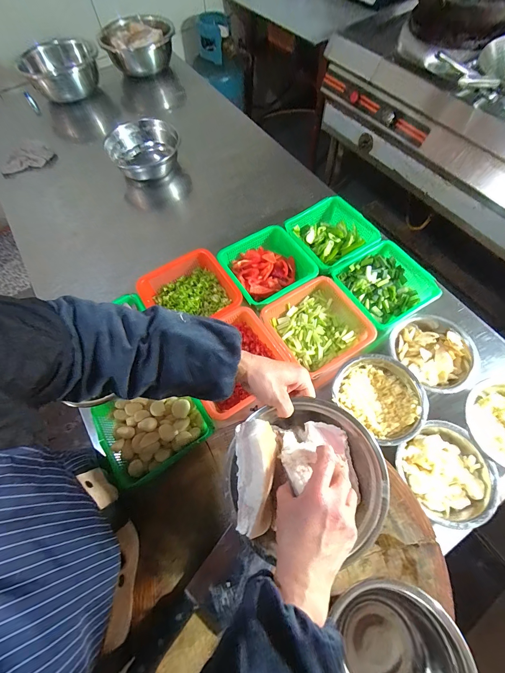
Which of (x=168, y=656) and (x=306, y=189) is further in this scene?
(x=306, y=189)

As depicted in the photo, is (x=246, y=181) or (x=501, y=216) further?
(x=501, y=216)

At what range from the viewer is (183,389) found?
1.207 ft

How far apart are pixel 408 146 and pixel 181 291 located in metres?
1.234

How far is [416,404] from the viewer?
0.496m

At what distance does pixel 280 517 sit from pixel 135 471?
0.916 feet

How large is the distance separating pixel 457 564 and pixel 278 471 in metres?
1.143

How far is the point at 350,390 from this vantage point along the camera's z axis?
20.88 inches

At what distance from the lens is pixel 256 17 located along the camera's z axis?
5.538 ft

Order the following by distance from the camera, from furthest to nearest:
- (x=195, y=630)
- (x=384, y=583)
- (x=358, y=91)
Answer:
(x=358, y=91)
(x=195, y=630)
(x=384, y=583)

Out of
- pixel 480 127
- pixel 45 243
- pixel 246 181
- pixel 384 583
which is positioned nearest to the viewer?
pixel 384 583

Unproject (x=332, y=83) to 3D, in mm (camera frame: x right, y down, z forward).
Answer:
(391, -1236, 1414)

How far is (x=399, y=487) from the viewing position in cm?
42.3

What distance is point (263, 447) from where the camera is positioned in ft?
1.123

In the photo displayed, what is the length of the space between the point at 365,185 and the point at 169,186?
1.250 m

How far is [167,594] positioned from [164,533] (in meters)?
0.069

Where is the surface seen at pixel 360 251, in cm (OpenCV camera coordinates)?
(23.4, -18.4, 62.9)

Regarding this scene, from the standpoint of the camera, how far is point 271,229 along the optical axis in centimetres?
66.8

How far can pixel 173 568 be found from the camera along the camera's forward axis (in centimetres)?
39.2

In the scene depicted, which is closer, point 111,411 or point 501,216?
point 111,411

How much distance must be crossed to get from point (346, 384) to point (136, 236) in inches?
25.04

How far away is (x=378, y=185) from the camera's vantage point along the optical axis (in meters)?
1.566

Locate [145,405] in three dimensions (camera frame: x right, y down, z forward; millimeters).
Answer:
(-186, 120, 505)
